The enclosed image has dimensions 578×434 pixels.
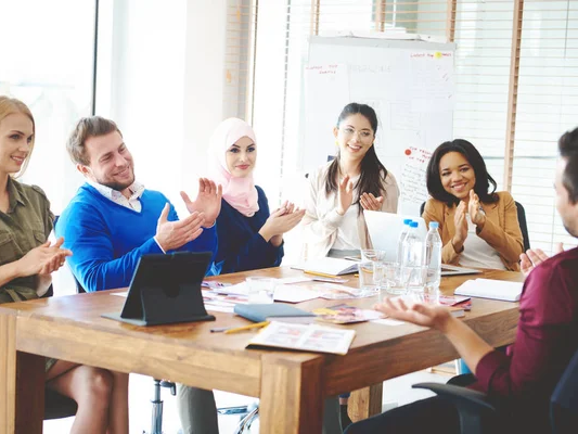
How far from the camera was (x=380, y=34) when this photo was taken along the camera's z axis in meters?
4.71

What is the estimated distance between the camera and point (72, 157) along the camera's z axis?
289cm

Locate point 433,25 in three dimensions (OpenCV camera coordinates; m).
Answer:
(0.86, -1.15, 4.94)

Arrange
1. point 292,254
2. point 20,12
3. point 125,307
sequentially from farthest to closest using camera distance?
point 292,254 > point 20,12 > point 125,307

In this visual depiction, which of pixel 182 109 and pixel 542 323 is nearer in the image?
pixel 542 323

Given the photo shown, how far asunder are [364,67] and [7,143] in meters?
2.62

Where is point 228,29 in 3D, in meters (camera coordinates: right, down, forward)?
(-0.38, -1.16, 5.12)

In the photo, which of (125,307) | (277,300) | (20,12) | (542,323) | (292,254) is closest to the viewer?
(542,323)

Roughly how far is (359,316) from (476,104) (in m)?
2.90

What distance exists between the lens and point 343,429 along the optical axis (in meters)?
3.25

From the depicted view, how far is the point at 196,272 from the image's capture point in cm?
207

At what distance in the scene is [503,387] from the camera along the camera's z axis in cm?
172

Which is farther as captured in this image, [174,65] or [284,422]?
[174,65]

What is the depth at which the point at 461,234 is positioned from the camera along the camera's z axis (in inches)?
136

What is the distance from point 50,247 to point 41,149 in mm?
2209

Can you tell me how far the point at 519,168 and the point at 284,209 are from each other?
1963mm

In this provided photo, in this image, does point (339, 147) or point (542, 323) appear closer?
point (542, 323)

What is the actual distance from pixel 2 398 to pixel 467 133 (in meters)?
3.34

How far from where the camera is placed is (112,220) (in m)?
2.81

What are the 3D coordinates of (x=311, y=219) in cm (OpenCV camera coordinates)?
(11, 1, 388)

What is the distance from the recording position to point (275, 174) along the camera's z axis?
17.1ft

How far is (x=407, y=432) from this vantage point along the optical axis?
2032 mm

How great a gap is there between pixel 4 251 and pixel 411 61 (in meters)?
2.82
